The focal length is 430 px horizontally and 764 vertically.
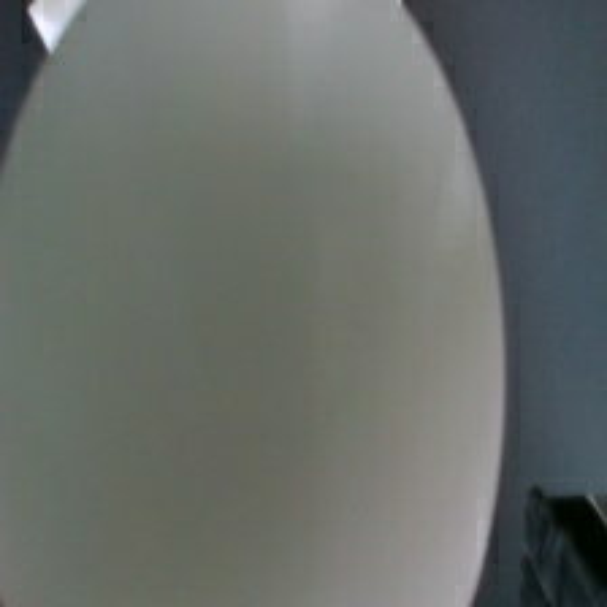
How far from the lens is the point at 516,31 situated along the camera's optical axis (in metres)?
0.191

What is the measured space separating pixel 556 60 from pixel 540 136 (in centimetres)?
2.0

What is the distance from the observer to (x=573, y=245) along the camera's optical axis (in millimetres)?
234

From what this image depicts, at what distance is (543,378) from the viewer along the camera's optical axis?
25.7 cm

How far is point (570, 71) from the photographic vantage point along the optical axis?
20.4cm

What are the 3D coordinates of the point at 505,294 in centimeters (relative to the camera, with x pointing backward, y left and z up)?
(-23.2, -10.7, 0.1)

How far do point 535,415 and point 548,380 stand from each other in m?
0.015

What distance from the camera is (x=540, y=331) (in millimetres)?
246

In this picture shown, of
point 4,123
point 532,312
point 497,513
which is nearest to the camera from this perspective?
point 4,123

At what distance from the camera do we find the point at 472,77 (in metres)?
0.192

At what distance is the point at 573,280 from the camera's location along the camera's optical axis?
24.1 centimetres

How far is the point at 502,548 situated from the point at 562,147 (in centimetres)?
16.0

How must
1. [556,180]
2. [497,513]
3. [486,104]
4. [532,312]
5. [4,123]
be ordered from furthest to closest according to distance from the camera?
[497,513], [532,312], [556,180], [486,104], [4,123]

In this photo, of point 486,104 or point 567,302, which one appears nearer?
point 486,104

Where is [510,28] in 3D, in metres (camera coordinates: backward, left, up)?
(-0.190, -0.090, 0.067)

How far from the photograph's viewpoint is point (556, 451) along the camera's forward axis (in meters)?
0.280

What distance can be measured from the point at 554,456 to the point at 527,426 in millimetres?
32

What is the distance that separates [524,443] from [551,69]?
0.133 metres

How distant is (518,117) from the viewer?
0.669 ft

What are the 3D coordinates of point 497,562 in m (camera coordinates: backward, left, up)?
(-0.297, -0.131, -0.103)

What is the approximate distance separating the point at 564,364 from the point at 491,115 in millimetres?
115

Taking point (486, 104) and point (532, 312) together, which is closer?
point (486, 104)

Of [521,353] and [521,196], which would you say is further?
[521,353]
